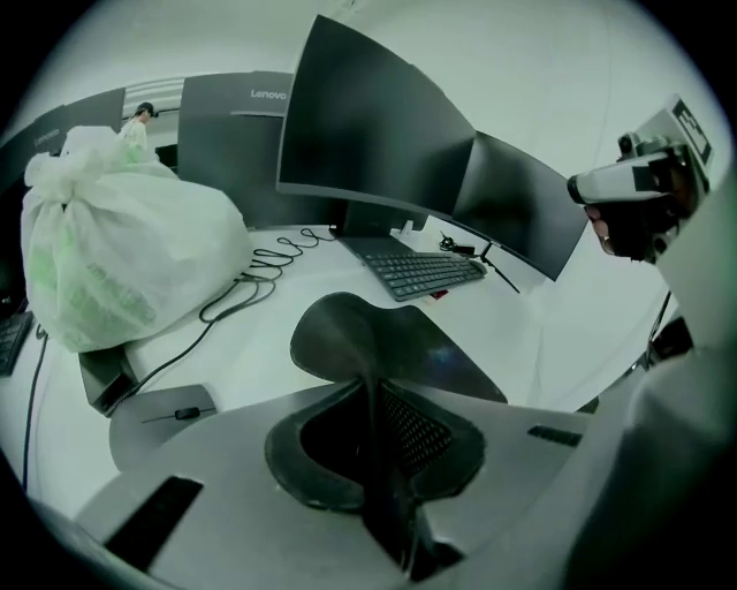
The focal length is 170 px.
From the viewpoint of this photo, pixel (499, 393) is 18.4 cm away.
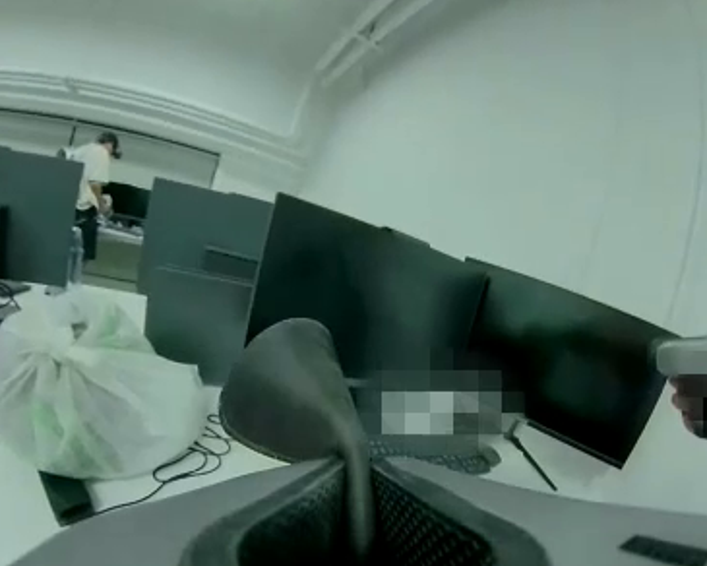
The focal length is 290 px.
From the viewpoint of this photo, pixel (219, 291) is 56.1 cm away.
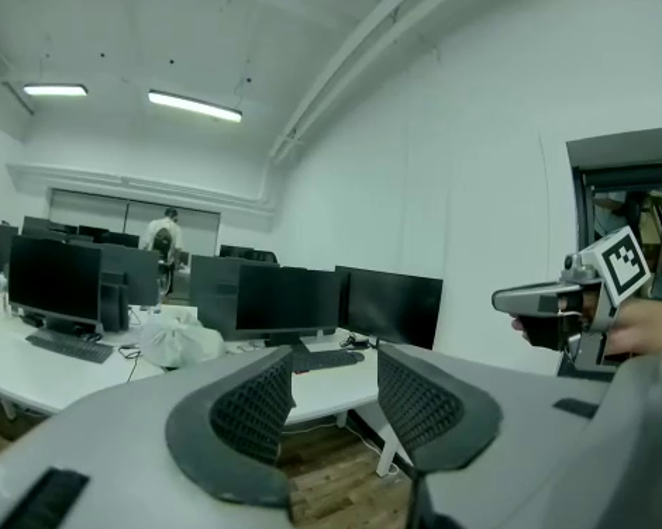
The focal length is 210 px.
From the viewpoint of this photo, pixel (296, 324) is 107.4 cm away.
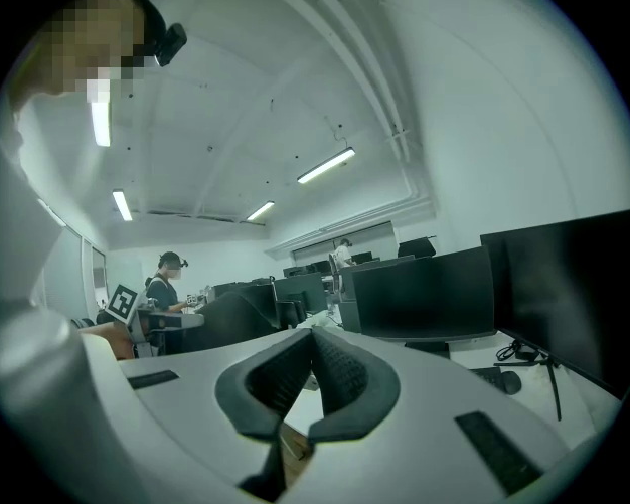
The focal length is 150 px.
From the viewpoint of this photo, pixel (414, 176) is 263.4 cm away.
